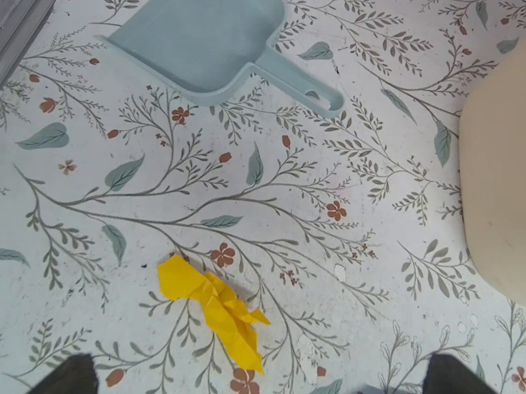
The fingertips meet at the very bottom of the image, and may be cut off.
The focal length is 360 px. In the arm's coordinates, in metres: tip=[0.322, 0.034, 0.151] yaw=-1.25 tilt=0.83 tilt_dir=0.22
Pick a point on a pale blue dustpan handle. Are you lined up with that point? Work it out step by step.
Pale blue dustpan handle: pixel (275, 66)
Spot straight below the gripper: (232, 342)
Error right in the picture ≈ 0.032 m
Error up in the picture ≈ 0.198 m
Picture right, in the arm's axes = (cos(yaw), sin(yaw)) = (cos(-1.25), sin(-1.25)) = (0.315, -0.949)
Picture up, in the arm's axes = (-sin(yaw), cos(yaw)) = (0.949, 0.315)
Move = error right × picture right + error up × picture up = 0.032 × (0.315, -0.949) + 0.198 × (0.949, 0.315) = (0.198, 0.032) m
Goal = tip + move = (0.322, 0.034) + (0.198, 0.032) = (0.520, 0.066) m
Distance to move = √(0.198² + 0.032²) = 0.201 m
Lined up (within 0.02 m)? 0.201 ≥ 0.02, so no
